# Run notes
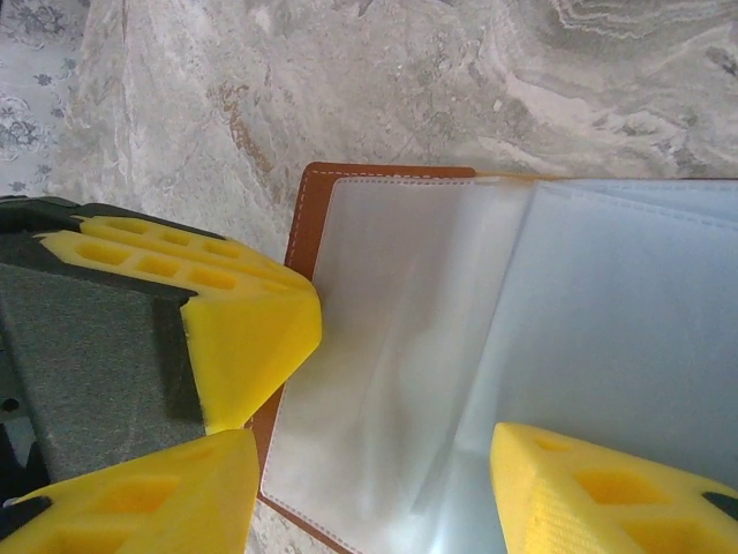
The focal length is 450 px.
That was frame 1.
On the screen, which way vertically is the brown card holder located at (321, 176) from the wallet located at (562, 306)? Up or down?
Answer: Up.
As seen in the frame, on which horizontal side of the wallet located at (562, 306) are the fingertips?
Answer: Left.
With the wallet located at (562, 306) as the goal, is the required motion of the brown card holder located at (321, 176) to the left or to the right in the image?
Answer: Right.
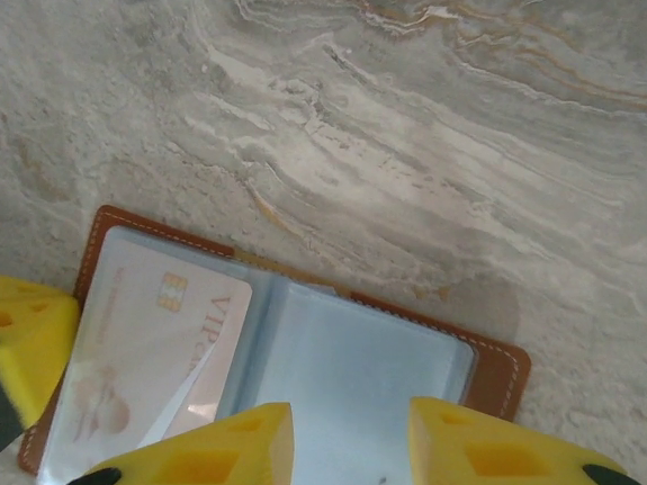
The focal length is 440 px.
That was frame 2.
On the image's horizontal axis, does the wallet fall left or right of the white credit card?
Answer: Right.
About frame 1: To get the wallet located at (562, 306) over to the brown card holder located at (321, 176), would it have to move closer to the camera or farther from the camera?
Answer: Farther.
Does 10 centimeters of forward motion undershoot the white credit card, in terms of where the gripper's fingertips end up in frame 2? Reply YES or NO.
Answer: NO.
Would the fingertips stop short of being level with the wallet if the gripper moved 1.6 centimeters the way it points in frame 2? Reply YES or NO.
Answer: YES.
